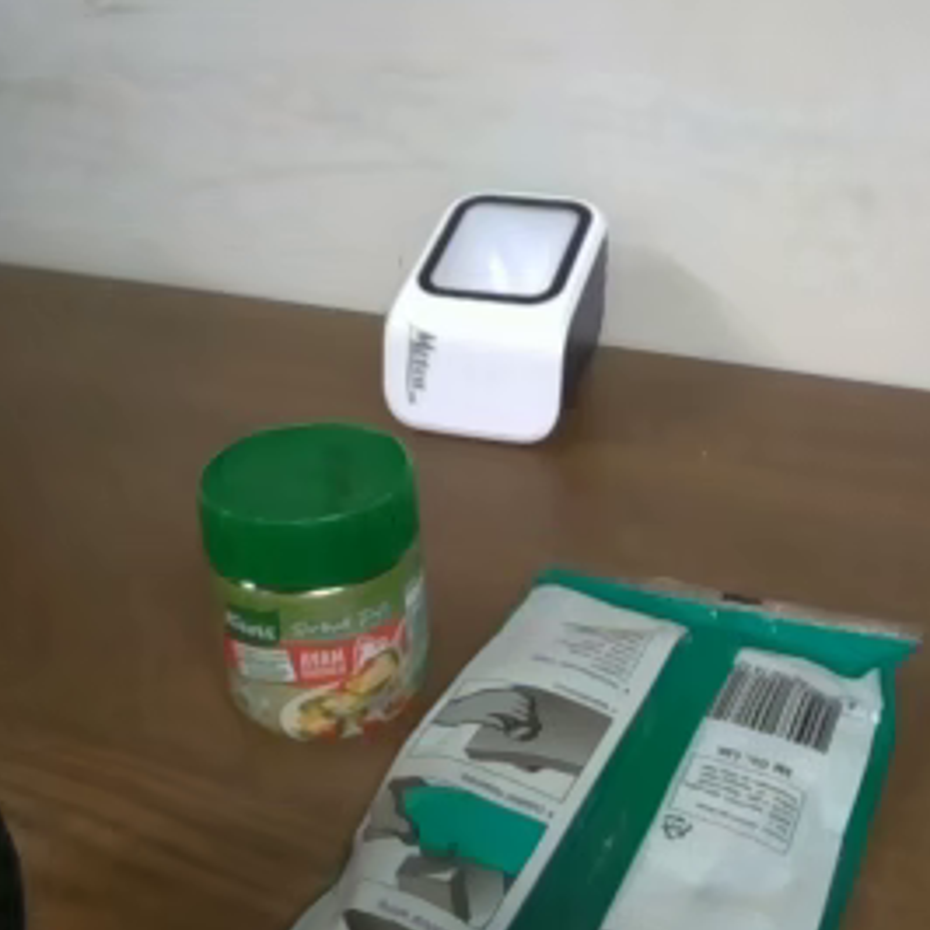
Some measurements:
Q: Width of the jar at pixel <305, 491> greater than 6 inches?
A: Nope.
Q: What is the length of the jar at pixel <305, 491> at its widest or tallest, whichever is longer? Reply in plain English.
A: Roughly 3.8 inches at its longest.
